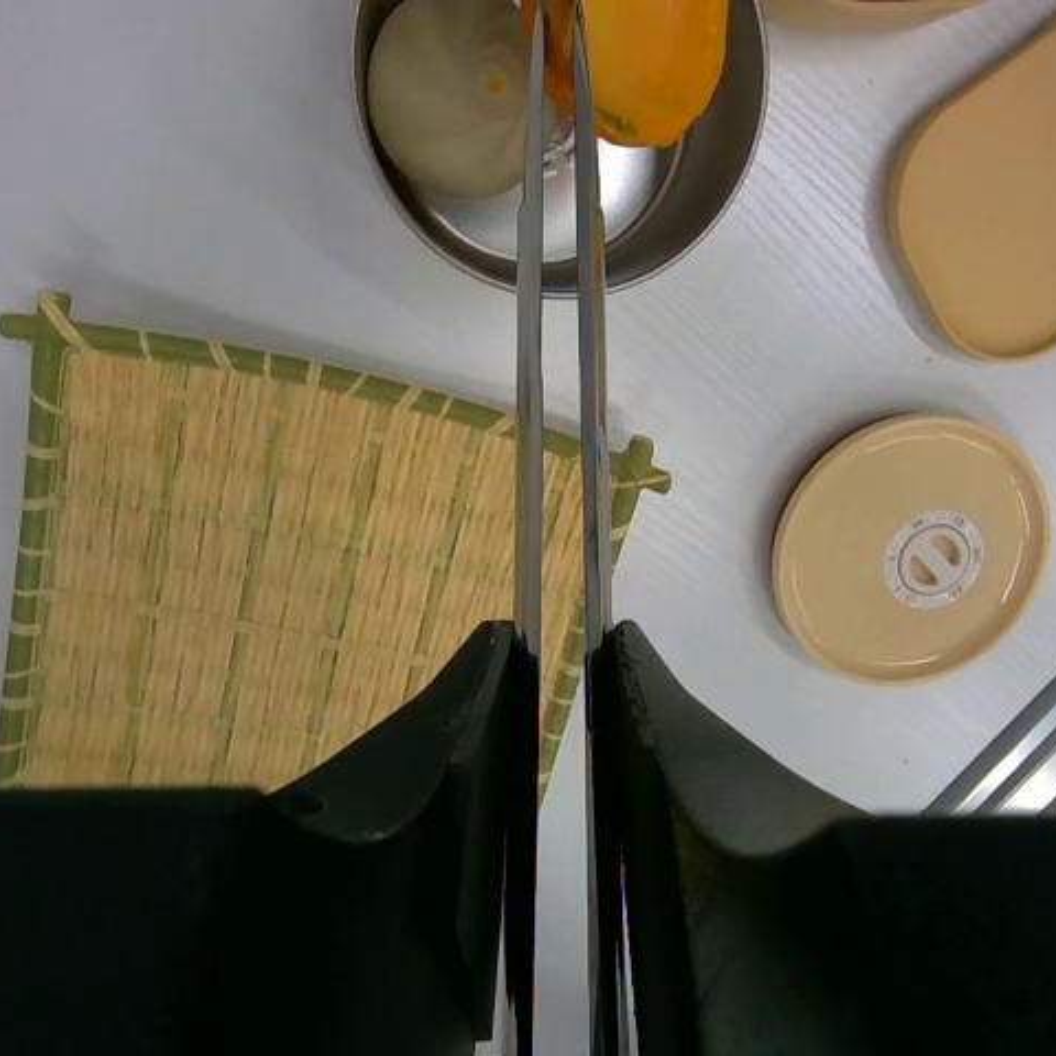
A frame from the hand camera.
Exceeds 20 cm in width: the lid at (916,529)?
Options: No | Yes
No
distance camera the round container at (661,196)
Options: 7.5 cm | 15.0 cm | 59.0 cm | 29.7 cm
29.7 cm
Next, the distance between the round container at (661,196) and the lid at (916,529).
Options: 16.7 cm | 27.9 cm | 10.0 cm | 46.8 cm
16.7 cm
